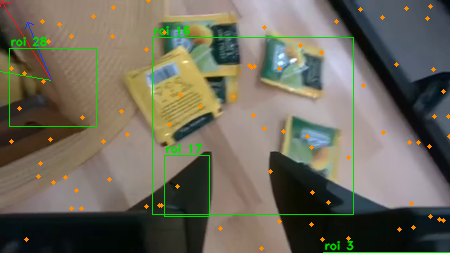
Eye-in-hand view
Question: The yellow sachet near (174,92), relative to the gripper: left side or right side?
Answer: left

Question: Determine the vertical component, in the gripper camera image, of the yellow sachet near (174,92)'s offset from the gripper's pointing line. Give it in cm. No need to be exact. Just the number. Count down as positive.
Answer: -1

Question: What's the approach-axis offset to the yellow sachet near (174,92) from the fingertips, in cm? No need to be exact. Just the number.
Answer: 11

